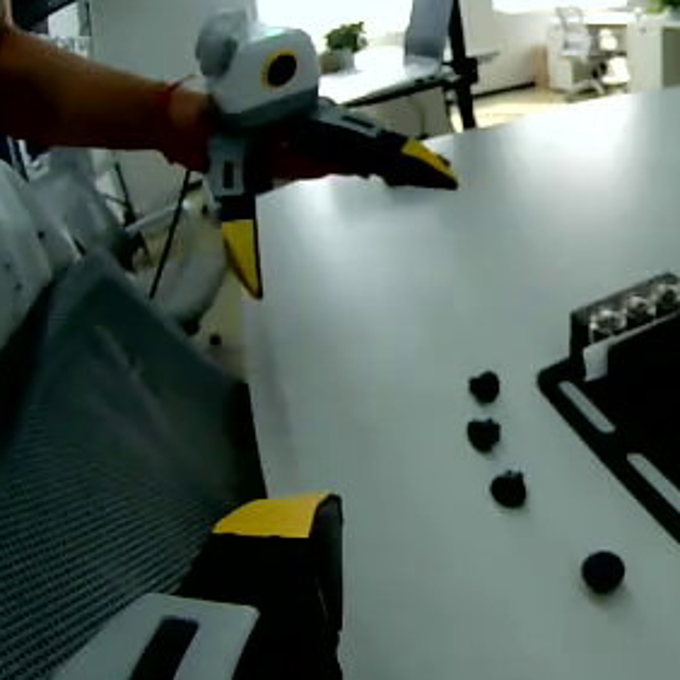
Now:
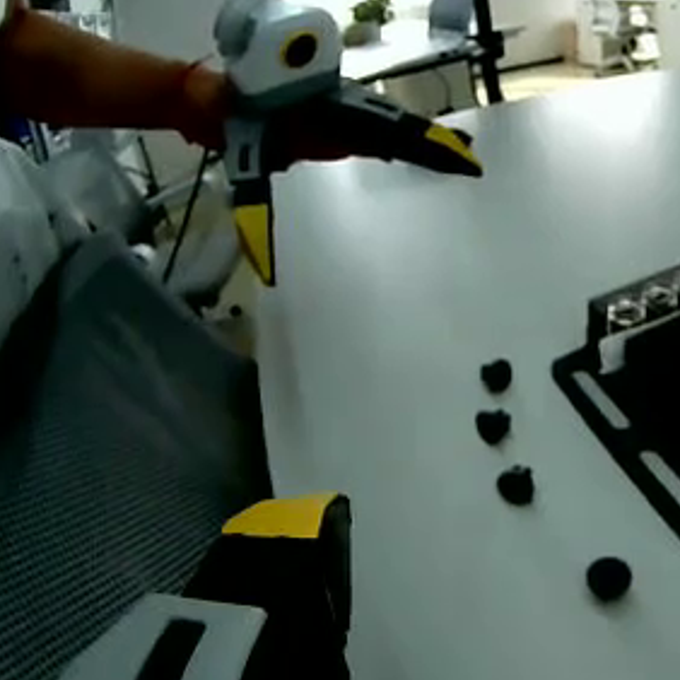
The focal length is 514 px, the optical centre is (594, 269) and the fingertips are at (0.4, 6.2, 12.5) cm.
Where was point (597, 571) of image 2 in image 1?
[591, 565]
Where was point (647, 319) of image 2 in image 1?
[628, 328]
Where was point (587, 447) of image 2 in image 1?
[575, 451]
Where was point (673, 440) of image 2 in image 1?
[658, 441]
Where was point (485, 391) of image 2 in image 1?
[474, 402]
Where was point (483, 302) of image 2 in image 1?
[466, 316]
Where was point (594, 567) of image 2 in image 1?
[588, 562]
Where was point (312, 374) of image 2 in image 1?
[300, 387]
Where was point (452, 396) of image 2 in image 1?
[442, 407]
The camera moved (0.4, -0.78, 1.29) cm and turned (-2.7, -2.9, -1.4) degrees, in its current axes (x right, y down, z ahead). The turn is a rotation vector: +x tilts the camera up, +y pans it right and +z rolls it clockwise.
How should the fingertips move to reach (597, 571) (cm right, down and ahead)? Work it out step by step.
Match in image 1: (591, 565)
Lens distortion: too large to triangulate
Estimated depth ~ 18.4 cm
Right of the camera ~ 0.1 cm
Down from the camera ~ 12.4 cm
Offset = (right, down, depth) - fingertips = (0.1, 12.4, 18.4) - (0.4, 6.2, 12.5) = (-0.3, 6.2, 5.9) cm
Would the fingertips close on that exact spot? no
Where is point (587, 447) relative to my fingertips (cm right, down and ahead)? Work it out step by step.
Match in image 1: (575, 451)
Lens distortion: small
With the camera's turn undone = (575, 451) rotated by (2.7, 2.9, 1.4) degrees = (597, 424)
Disparity in y = 424 - 447 = -23 px
Pixels from centre = 424 - 269 = 155 px
Depth = (focal length * move down - pixels from centre * move ahead) / disparity = (514 * (-0.78) - 155 * 1.29) / (-23) = (-400.92 - 199.95) / (-23) = -600.87 / (-23) = 26.1 cm
Right of the camera ~ -0.4 cm
Down from the camera ~ 9.4 cm
Offset = (right, down, depth) - fingertips = (-0.4, 9.4, 26.1) - (0.4, 6.2, 12.5) = (-0.8, 3.2, 13.6) cm
Would the fingertips close on that exact spot? no
